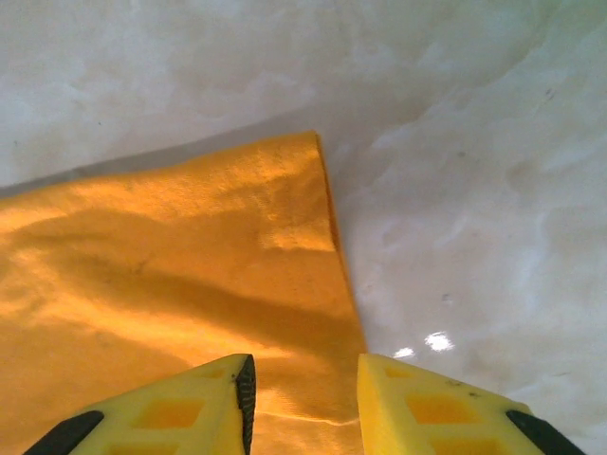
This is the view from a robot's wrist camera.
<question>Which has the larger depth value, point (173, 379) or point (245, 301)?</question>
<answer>point (245, 301)</answer>
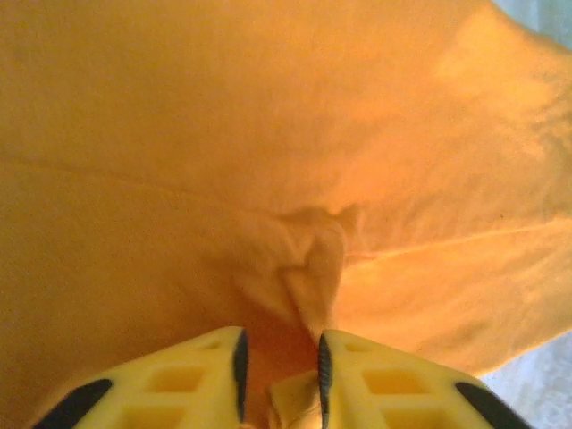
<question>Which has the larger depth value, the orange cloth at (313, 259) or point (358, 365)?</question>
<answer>orange cloth at (313, 259)</answer>
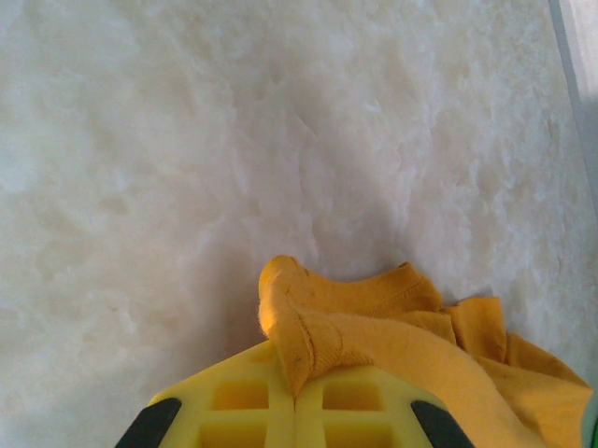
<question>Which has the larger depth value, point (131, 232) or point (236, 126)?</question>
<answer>point (236, 126)</answer>
